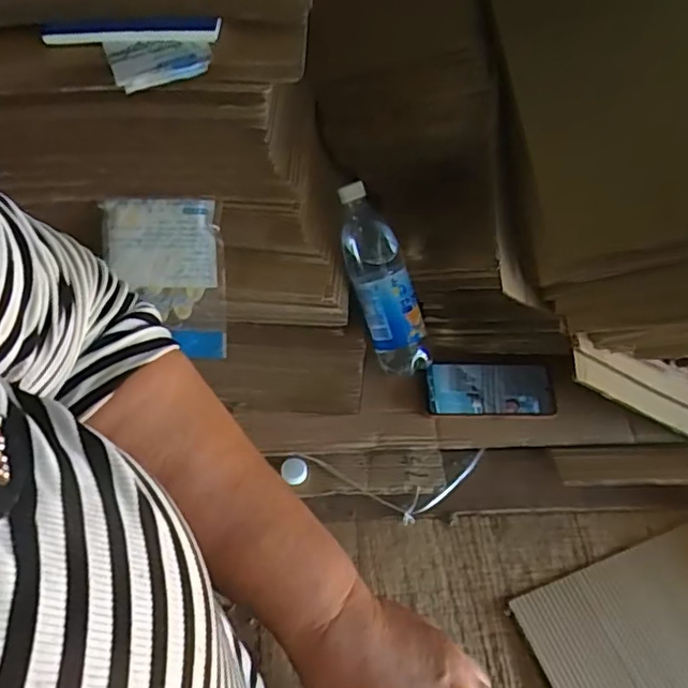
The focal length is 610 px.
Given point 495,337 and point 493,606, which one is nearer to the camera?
point 493,606

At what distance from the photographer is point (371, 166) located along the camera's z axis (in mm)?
740

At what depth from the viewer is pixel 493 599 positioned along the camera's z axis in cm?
68.0

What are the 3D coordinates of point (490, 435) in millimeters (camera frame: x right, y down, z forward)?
(177, 111, 735)

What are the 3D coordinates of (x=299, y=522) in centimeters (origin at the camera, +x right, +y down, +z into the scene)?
(-2.3, 9.3, 31.5)

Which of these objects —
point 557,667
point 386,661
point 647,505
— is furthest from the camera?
point 647,505

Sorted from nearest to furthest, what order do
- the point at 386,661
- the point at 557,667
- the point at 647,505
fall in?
the point at 386,661
the point at 557,667
the point at 647,505

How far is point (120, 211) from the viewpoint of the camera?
2.167 ft

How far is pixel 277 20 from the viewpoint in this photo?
56.3 cm

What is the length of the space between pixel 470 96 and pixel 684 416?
0.46 meters

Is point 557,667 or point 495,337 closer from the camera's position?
point 557,667

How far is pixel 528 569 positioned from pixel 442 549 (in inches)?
4.08

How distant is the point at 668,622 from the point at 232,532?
0.61 metres

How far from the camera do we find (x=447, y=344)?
784 millimetres

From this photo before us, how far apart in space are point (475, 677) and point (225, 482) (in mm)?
170

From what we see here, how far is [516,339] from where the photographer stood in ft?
2.51

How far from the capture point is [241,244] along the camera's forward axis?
0.68 m

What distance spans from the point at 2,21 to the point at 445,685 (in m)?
0.66

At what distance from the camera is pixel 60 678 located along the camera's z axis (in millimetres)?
147

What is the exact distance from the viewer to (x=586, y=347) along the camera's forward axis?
2.136 ft

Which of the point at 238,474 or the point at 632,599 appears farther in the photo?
the point at 632,599

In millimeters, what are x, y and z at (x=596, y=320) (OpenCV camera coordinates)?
(246, -22, 592)

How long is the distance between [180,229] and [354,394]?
273mm
